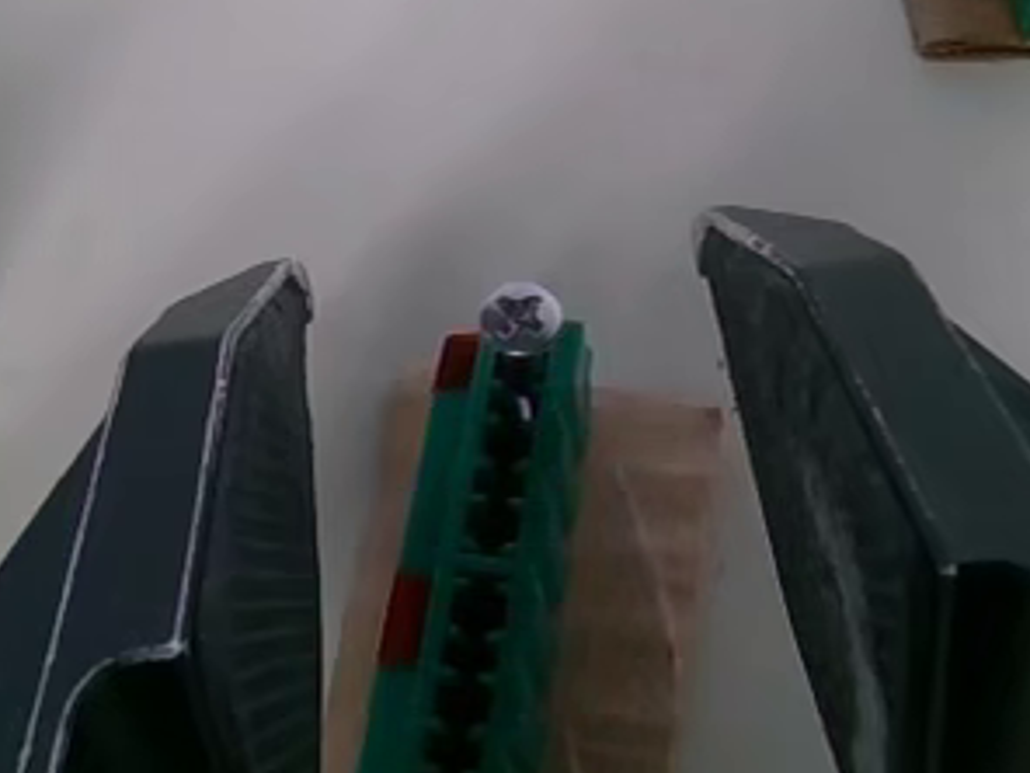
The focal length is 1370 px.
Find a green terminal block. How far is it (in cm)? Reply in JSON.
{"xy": [471, 628], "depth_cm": 9.8}
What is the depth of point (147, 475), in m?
0.073
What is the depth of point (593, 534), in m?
0.109
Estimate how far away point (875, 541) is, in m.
0.068
